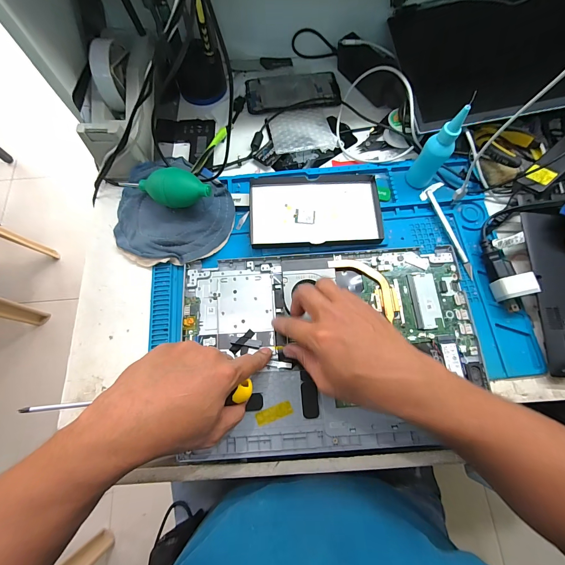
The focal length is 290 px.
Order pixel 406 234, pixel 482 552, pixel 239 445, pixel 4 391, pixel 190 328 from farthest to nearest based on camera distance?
pixel 4 391, pixel 482 552, pixel 406 234, pixel 190 328, pixel 239 445

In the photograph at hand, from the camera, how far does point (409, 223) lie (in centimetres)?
41.4

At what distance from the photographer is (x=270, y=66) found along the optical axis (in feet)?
1.683

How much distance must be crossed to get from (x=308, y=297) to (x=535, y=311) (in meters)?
0.299

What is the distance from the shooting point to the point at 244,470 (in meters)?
0.340

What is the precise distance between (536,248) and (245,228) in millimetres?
376

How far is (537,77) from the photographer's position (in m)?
0.582

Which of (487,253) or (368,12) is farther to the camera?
(368,12)

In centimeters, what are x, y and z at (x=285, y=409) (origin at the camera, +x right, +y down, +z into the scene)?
(0.4, 14.7, 33.4)

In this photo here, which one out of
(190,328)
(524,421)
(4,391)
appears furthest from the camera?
(4,391)

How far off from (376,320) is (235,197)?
10.33 inches

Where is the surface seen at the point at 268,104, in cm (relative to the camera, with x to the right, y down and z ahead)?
(-2.4, -29.2, 47.4)

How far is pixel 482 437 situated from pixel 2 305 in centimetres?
131.9

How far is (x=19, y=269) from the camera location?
128.2 cm

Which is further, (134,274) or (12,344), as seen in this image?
(12,344)

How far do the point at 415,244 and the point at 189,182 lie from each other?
12.42 inches

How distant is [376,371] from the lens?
0.243 m

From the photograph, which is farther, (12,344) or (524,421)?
(12,344)

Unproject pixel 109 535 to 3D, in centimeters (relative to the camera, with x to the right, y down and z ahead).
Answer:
(-56.8, 83.3, 94.9)

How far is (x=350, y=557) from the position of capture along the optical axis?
0.234 meters

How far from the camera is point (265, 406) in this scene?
13.25 inches

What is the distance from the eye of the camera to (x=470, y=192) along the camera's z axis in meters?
0.435

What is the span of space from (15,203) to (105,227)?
1391 millimetres
